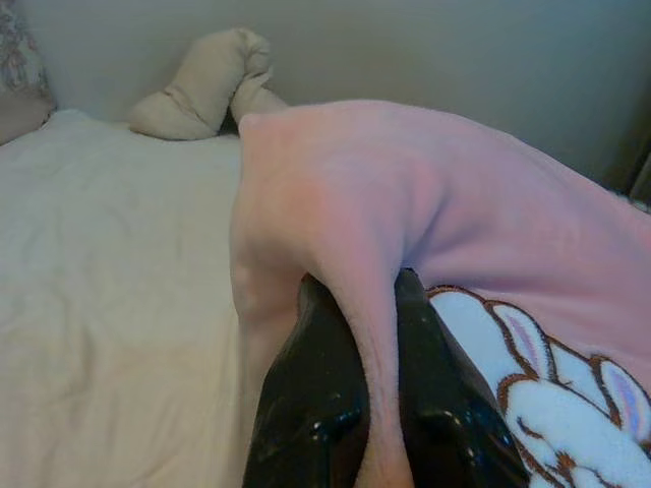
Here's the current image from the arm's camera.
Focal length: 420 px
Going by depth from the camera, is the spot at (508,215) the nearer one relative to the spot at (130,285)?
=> yes
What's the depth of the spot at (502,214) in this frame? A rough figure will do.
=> 5 inches
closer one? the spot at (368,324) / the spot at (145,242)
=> the spot at (368,324)
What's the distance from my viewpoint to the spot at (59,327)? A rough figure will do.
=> 16 inches
